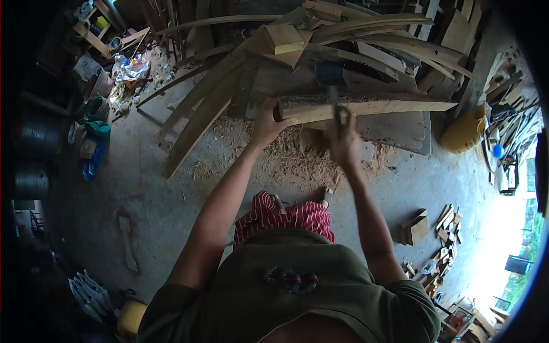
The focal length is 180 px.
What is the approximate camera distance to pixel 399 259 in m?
1.312

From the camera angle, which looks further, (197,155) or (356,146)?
(197,155)

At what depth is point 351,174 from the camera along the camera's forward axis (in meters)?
0.355

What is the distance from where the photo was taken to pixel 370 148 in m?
1.246

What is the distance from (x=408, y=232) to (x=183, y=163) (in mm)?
2024

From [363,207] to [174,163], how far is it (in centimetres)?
125.8

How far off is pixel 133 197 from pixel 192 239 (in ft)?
5.338

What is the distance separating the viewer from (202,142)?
1.317m

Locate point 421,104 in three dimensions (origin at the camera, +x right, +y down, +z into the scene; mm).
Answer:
(486, -235, 422)

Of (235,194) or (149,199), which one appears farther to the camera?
(149,199)

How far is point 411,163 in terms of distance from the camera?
1.356 metres

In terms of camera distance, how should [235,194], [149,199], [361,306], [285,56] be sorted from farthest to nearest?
[149,199], [285,56], [235,194], [361,306]

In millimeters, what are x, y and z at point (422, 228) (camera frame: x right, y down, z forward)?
(1264, 489, 1122)

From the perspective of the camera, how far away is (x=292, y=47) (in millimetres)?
460

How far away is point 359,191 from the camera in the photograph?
350 mm

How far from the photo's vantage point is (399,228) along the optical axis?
1.288 metres

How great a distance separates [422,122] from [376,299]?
0.682 metres

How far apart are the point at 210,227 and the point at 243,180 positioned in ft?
0.406

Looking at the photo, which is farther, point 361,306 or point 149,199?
point 149,199

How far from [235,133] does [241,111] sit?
88.6 cm

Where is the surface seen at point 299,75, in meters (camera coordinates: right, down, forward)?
(0.063, -0.314, 0.498)

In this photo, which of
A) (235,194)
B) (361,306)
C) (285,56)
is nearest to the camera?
(361,306)

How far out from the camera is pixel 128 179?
1263mm
